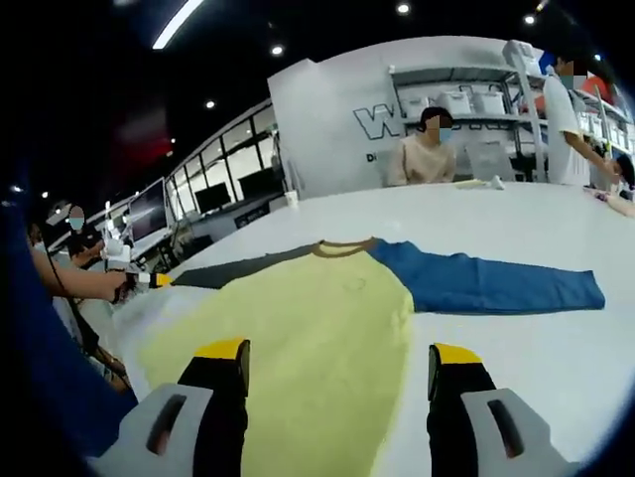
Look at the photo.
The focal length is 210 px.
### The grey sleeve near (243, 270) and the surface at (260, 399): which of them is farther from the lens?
The grey sleeve near (243, 270).

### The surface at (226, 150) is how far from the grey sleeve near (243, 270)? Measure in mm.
4512 mm.

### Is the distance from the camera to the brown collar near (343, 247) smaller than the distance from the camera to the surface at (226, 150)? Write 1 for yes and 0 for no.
1

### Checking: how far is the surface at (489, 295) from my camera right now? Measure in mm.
199 mm.

